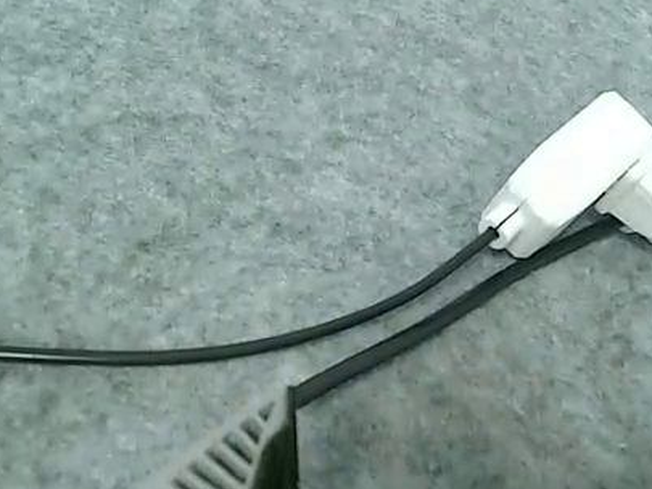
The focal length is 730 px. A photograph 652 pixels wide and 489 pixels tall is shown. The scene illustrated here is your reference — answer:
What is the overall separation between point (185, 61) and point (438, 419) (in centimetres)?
13.1

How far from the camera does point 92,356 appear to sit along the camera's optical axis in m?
0.168

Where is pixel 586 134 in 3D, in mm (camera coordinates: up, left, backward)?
(31, -73, -201)

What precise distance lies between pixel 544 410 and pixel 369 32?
14.2 centimetres

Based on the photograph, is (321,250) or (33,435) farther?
(321,250)

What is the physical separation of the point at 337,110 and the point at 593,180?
82 millimetres

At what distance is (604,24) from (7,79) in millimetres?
221

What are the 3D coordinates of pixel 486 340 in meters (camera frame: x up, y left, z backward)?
(-0.026, -0.044, -0.196)

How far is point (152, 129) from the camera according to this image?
21.1 cm

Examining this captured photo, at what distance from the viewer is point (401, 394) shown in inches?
7.13

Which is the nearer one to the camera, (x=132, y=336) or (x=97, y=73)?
(x=132, y=336)

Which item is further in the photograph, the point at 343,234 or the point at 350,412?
the point at 343,234

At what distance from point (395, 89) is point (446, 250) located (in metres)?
0.064

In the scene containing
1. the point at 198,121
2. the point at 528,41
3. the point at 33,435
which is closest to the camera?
the point at 33,435

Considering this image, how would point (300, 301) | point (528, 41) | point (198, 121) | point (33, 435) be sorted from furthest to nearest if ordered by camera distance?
point (528, 41)
point (198, 121)
point (300, 301)
point (33, 435)

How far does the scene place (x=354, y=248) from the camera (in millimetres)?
203

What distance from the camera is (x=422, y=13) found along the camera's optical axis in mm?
269

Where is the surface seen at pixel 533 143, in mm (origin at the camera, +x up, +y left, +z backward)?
(34, -71, -245)

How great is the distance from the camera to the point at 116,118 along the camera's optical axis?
21.0cm

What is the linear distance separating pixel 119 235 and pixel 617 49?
8.18 inches

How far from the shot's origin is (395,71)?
0.248 meters

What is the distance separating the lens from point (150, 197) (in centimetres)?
19.8

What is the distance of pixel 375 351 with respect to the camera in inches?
6.99
